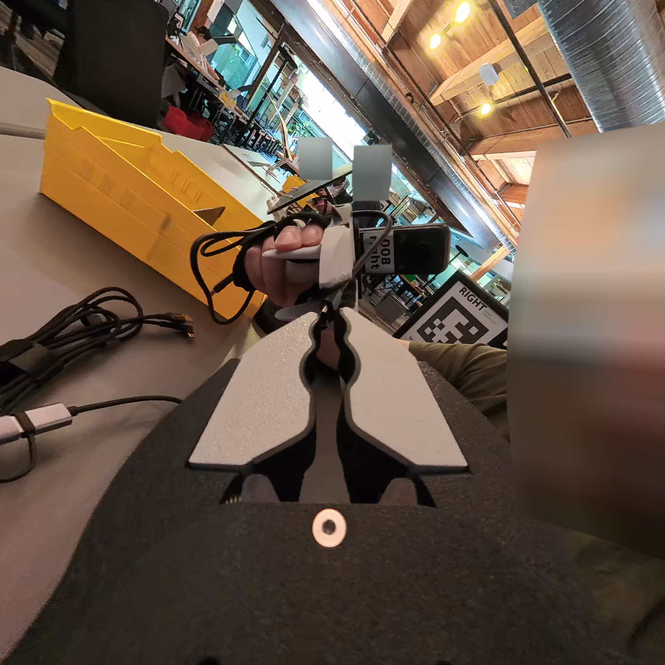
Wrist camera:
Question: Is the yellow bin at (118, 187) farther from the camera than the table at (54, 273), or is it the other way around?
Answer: The yellow bin.

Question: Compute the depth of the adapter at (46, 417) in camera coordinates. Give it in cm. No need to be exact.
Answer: 17 cm.

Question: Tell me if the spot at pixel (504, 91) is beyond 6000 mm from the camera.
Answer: No.

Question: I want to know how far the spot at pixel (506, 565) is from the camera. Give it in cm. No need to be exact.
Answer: 5 cm.

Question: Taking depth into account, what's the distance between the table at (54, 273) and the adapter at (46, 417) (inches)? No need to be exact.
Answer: 7 in.

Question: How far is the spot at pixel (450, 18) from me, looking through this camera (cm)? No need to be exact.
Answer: 364 cm.

